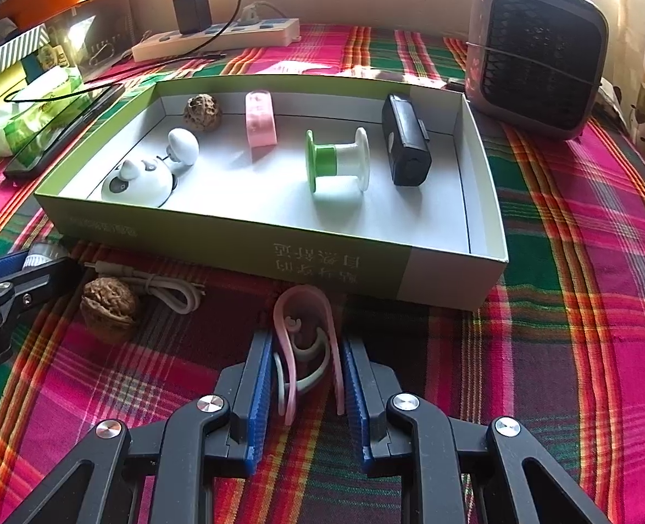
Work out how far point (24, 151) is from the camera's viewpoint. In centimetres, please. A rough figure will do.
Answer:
Estimated at 24 cm.
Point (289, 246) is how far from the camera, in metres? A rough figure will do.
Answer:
About 0.13 m from the camera.
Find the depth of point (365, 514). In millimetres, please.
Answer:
It's roughly 90 mm from the lens.
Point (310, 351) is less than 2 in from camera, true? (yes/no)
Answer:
No
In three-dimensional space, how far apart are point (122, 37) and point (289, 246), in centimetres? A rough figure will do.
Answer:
Best guess: 64 cm.
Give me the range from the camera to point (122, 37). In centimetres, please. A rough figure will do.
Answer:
Approximately 45 cm.
